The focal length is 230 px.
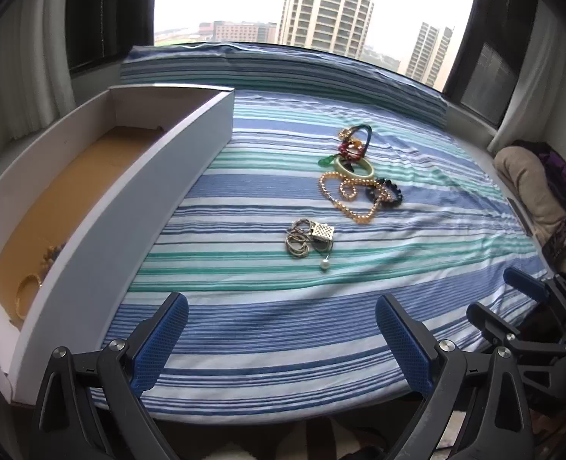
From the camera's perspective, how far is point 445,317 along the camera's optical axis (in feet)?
0.809

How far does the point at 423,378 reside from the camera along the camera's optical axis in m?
0.060

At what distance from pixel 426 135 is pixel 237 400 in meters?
0.852

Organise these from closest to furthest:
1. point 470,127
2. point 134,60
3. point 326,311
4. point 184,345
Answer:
point 184,345 → point 326,311 → point 134,60 → point 470,127

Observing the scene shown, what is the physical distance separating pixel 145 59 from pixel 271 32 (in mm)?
445

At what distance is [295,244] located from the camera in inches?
11.31

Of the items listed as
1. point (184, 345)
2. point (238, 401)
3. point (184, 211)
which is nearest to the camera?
point (238, 401)

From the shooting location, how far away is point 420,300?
0.259 meters

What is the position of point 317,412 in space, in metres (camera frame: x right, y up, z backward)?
(0.033, -0.172, -0.170)

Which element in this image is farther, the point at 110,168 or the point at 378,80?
the point at 378,80

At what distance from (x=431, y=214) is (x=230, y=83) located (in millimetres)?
635

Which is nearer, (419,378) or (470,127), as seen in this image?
(419,378)

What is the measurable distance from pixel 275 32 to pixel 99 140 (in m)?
0.682

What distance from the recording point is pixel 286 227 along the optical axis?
0.994 feet

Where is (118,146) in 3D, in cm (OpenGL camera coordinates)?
(-32.5, 16.6, -36.1)

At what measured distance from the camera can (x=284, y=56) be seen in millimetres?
571

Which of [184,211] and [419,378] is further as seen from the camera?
[184,211]

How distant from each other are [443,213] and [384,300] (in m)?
0.385

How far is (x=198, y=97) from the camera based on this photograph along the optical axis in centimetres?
34.5

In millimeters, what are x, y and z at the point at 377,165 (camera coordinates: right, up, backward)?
(192, 130, -440)

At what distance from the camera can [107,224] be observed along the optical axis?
0.162 meters

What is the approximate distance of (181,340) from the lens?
191 mm

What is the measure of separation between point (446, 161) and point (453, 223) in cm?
29.6
